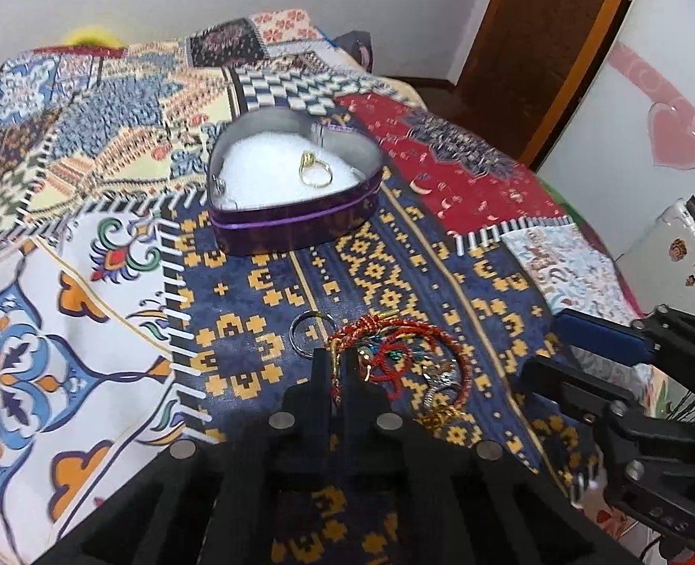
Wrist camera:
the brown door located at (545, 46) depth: 109.0 cm
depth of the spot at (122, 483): 7.4 cm
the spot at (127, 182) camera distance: 16.2 cm
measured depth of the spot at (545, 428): 12.5 cm
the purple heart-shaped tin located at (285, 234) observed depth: 15.5 cm
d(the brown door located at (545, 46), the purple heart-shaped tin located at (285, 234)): 187.3 cm
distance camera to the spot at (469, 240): 18.3 cm
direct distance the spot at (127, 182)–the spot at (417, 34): 189.9 cm
